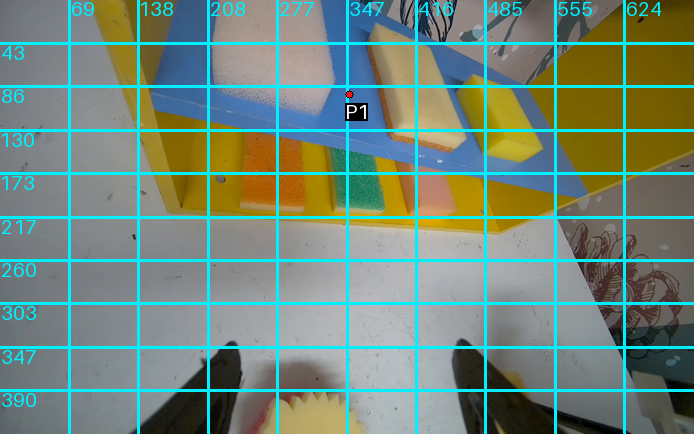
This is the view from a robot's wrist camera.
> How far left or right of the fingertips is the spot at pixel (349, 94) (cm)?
right: 0.6
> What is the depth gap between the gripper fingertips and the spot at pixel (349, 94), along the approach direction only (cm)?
16.2
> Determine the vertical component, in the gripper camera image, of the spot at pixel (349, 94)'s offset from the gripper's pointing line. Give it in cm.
up: 7.8
